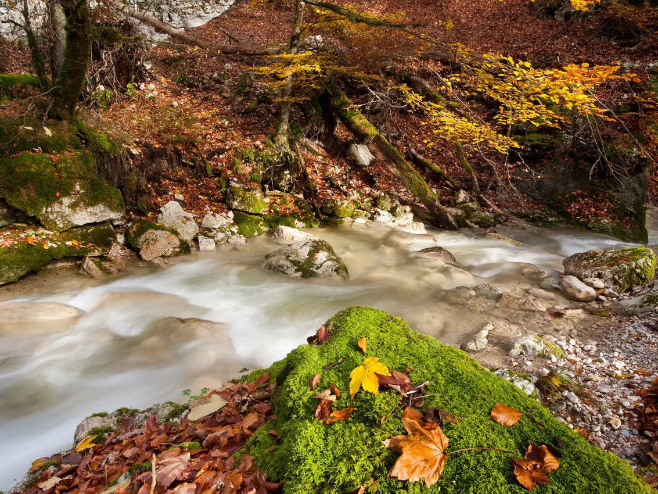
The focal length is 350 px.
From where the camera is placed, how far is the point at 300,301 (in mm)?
6065

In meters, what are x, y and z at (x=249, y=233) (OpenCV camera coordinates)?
(-1.91, -0.32, 8.58)

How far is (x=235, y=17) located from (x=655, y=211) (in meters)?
19.6

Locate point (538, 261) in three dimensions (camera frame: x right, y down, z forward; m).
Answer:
(4.68, 0.33, 7.86)

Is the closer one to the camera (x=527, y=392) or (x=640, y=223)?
(x=527, y=392)

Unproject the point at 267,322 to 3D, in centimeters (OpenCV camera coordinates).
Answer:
(-97, 118, 560)

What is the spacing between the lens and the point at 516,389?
6.29 feet

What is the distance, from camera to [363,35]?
32.5 ft

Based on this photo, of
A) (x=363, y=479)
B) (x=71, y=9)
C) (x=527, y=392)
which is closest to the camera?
(x=363, y=479)

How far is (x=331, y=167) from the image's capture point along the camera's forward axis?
37.7ft

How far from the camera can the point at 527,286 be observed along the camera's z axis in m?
6.05

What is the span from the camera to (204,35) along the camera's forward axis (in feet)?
49.0

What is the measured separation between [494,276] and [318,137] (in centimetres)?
771

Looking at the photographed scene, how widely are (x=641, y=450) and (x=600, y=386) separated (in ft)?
2.70

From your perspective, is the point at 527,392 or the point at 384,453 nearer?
the point at 384,453

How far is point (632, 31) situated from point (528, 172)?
7.42 m

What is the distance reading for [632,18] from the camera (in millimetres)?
12689

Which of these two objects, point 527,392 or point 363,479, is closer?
point 363,479

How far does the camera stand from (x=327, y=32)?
11157mm

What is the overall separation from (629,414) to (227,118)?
37.5 ft

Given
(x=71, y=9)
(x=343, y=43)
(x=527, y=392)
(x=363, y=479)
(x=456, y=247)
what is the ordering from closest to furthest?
(x=363, y=479) → (x=527, y=392) → (x=71, y=9) → (x=456, y=247) → (x=343, y=43)

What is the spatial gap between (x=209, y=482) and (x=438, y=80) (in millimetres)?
13724

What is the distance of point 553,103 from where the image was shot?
11316 mm
